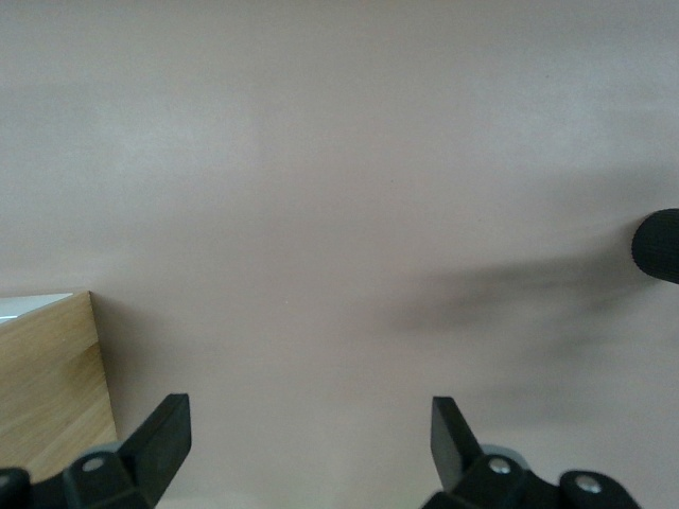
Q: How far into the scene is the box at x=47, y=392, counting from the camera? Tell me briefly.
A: The range from the camera to the box at x=47, y=392 is 48.6 cm.
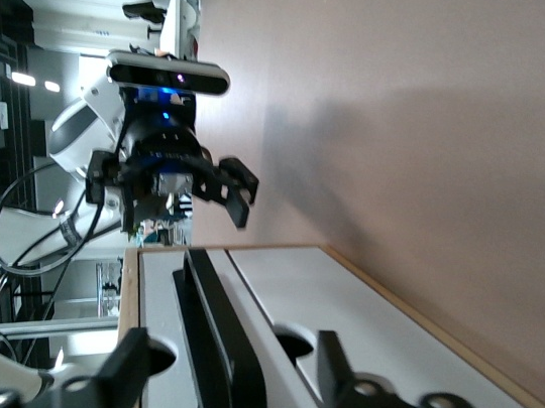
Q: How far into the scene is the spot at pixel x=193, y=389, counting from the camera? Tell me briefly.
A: The range from the camera to the spot at pixel x=193, y=389 is 17.5 cm.
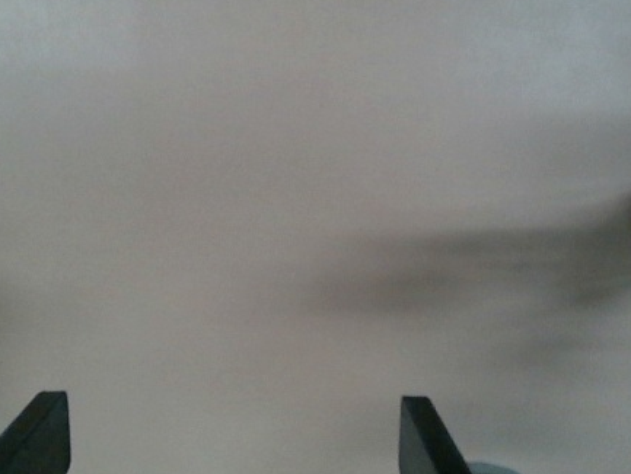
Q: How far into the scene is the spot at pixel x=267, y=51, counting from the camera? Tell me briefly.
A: The range from the camera to the spot at pixel x=267, y=51 is 51.9 cm.
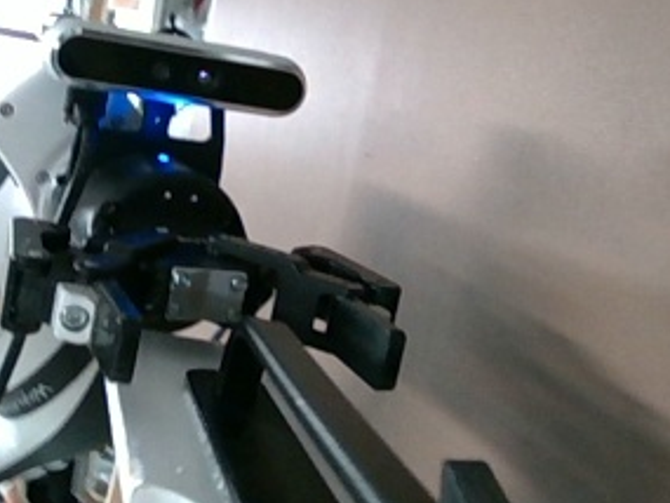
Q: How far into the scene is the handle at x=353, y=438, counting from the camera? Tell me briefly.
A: The range from the camera to the handle at x=353, y=438 is 19.2 cm.
